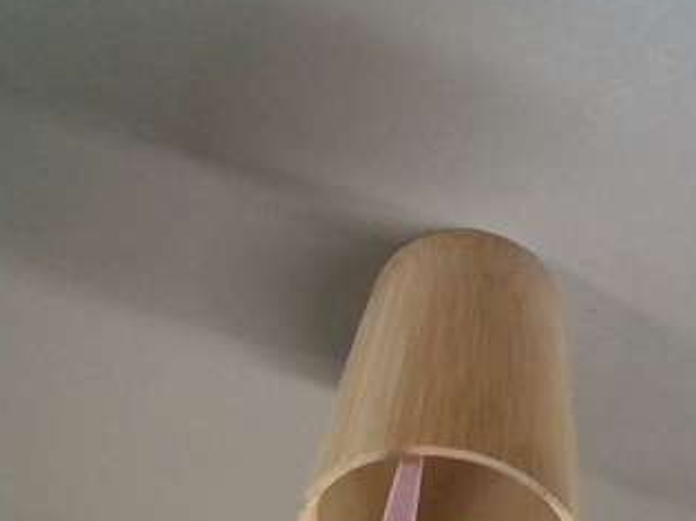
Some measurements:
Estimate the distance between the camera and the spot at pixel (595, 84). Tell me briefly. Maybe 11.4 in.
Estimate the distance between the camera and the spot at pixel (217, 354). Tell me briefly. Maybe 14.9 in.
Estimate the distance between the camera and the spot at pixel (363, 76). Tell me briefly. Maybe 12.0 in.
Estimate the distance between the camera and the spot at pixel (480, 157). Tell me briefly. Maybe 12.3 in.
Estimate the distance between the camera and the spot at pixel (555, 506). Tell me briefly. Maybe 9.1 in.
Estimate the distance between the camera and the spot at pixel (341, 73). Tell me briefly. Maybe 12.1 in.
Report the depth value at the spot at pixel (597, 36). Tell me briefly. Somewhere near 11.1 in.
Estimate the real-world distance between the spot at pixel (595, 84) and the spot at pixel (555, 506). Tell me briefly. Around 5.7 in, point to point.
